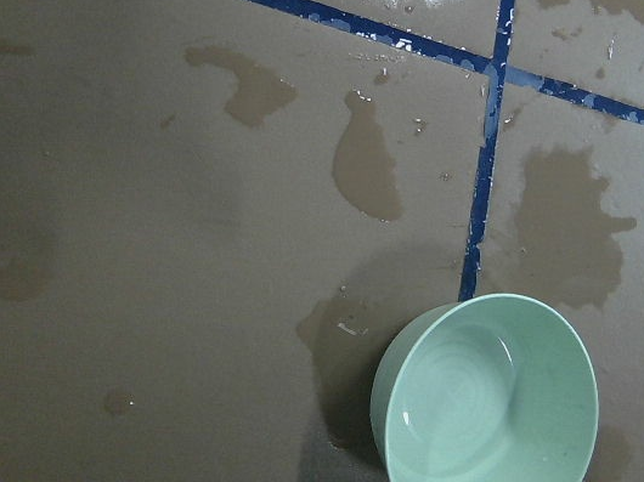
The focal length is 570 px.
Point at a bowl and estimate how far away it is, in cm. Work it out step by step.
Location: (485, 391)
Edge pixels: (373, 387), (596, 387)
Span in pixels = 596 − 373 = 223 px
Physical span ≈ 11.6 cm
Depth = focal length × physical span / span in pixels = 570 × 11.6 / 223 = 29.7 cm
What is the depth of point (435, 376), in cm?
29.6
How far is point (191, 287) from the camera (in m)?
0.257
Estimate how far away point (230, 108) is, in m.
0.266
